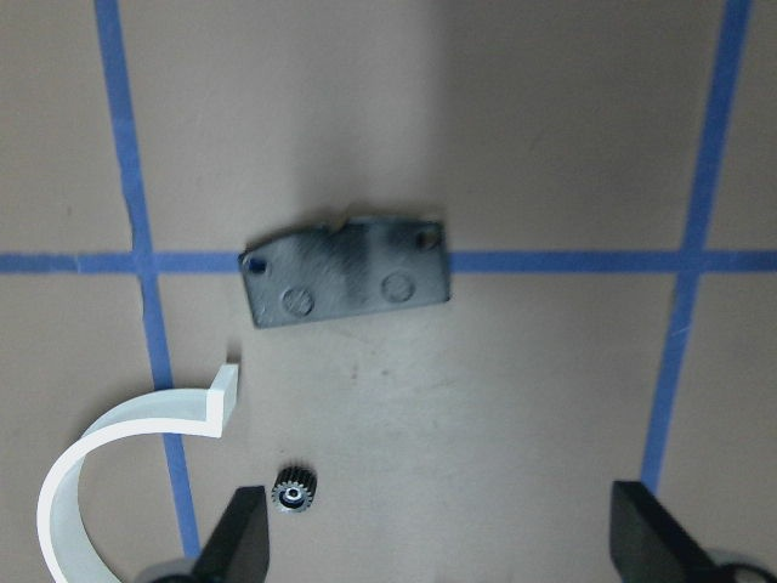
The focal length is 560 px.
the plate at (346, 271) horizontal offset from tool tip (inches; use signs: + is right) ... -1.3
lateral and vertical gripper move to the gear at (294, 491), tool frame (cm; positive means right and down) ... (-6.4, 5.9)
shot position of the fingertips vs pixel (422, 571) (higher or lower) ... higher
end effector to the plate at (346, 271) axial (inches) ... 3.5
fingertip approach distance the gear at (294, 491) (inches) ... 4.9
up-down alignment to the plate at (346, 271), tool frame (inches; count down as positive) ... -2.3
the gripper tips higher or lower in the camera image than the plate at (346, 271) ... lower
